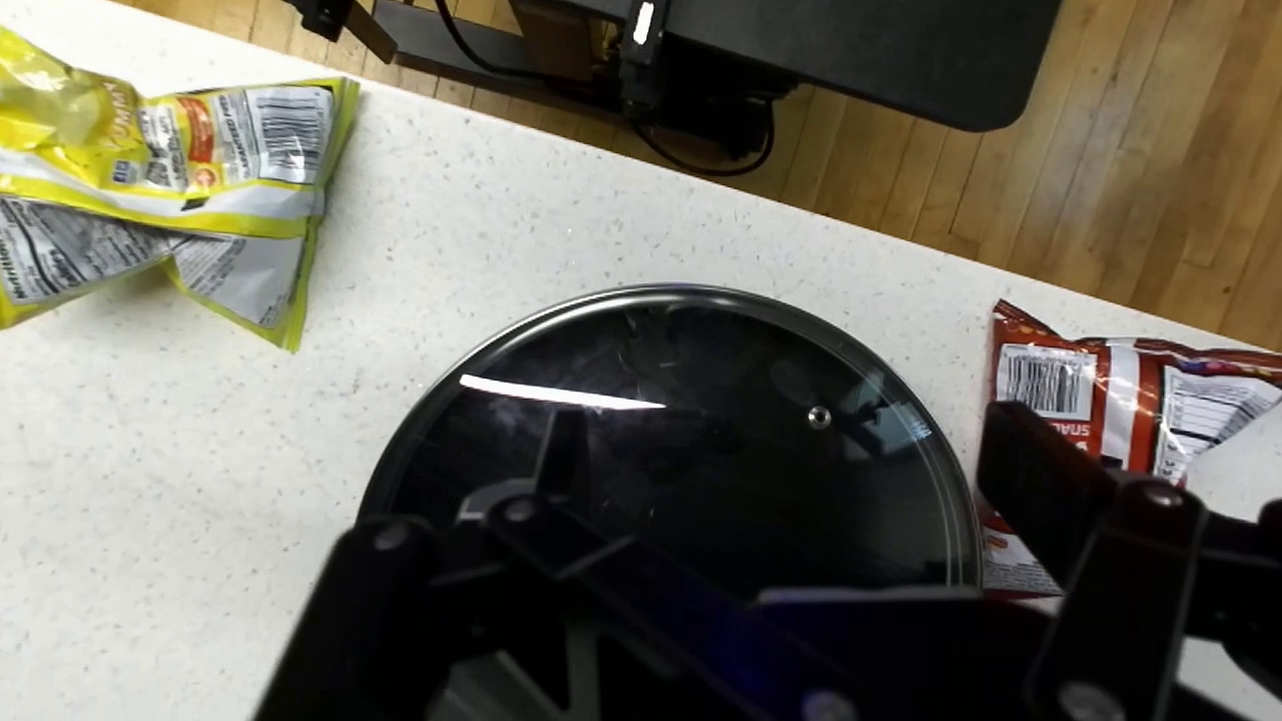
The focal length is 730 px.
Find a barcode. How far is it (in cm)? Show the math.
Pixel: (291, 116)
Edges: (291, 98), (291, 177)
Apparent size = 177 - 98 = 79 px
Real size ≈ 3.5 cm
Depth = focal length * real size / apparent size = 730 * 3.5 / 79 = 32.3 cm
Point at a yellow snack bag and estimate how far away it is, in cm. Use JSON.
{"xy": [211, 161], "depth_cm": 30.5}
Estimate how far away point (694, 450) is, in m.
0.347
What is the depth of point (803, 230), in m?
0.365
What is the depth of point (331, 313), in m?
0.359
